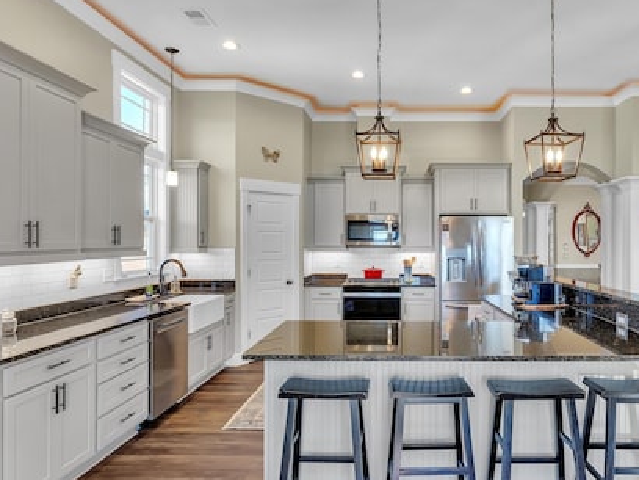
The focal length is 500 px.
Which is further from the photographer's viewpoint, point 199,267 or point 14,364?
point 199,267

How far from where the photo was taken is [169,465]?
331cm

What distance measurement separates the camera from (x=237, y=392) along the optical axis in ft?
15.5

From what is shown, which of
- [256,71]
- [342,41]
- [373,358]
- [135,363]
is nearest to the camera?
[373,358]

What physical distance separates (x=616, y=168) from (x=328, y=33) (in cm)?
372

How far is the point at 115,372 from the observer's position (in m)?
3.38

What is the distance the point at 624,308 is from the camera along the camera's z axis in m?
2.81

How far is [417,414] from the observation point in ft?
8.64

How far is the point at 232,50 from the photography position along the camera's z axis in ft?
16.3

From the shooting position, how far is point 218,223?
571cm

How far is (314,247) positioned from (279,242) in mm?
580

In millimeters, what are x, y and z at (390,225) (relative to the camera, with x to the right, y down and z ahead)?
(917, -186, 6207)

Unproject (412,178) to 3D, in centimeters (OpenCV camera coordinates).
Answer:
(120, -79, 622)

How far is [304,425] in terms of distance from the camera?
2.70 m

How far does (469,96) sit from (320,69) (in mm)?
1926

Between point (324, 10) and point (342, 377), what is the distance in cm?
288

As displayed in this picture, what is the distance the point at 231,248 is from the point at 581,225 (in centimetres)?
676

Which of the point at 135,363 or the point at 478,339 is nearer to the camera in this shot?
the point at 478,339

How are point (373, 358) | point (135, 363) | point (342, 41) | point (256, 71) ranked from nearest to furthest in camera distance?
point (373, 358), point (135, 363), point (342, 41), point (256, 71)

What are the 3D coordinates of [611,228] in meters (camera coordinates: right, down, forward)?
(3.66, -0.15, 5.78)

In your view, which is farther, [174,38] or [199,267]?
[199,267]

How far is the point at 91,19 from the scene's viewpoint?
4.23 m

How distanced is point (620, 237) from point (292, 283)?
397cm
